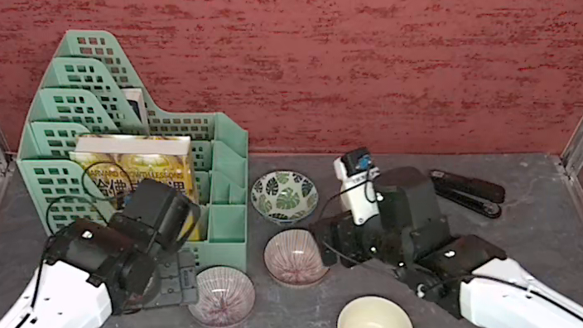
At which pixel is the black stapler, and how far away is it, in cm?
(482, 197), 112.7 cm
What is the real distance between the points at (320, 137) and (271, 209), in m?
0.215
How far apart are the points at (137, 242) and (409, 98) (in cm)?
76.9
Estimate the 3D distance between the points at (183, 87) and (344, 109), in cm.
31.7
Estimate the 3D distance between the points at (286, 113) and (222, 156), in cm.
15.5
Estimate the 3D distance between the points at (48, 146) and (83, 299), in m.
0.489
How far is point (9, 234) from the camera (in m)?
1.114
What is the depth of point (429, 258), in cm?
63.8
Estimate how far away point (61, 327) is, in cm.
49.2
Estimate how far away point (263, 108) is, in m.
1.186
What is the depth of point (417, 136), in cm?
123.6
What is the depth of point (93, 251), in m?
0.541
